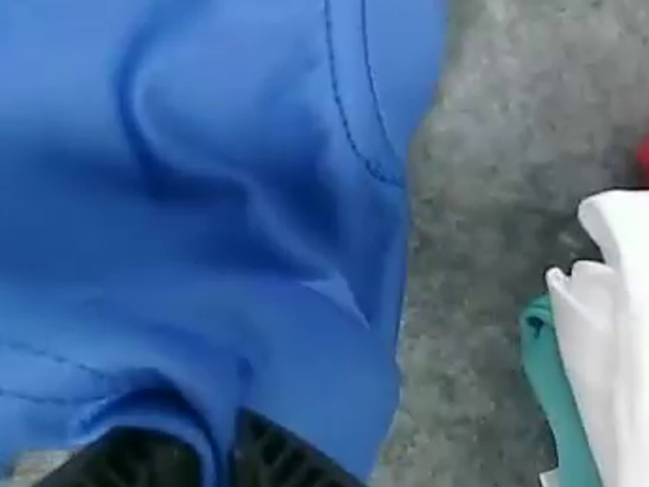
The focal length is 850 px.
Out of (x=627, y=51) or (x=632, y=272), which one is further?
(x=627, y=51)

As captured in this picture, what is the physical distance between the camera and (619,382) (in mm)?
171

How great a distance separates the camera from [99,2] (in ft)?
0.68

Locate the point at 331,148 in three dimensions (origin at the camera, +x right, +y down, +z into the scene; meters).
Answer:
(0.002, -0.024, 0.214)

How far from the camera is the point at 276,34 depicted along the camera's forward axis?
0.691 ft

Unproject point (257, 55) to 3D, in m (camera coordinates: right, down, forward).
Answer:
(-0.016, -0.046, 0.211)

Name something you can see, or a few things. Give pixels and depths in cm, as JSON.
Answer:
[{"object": "shirt", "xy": [31, 119], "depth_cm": 20.5}]

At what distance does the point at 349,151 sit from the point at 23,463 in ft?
0.39

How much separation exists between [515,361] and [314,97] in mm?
97

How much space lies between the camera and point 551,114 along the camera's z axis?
24.0cm

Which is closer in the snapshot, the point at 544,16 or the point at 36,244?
the point at 36,244

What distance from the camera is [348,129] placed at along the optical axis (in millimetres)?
214

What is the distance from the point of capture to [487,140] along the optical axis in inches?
9.35

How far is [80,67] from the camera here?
20.6 cm

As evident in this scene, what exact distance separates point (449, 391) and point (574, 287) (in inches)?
3.02

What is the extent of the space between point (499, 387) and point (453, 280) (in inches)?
1.38

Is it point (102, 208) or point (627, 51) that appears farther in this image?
point (627, 51)

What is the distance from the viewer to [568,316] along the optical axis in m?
0.18
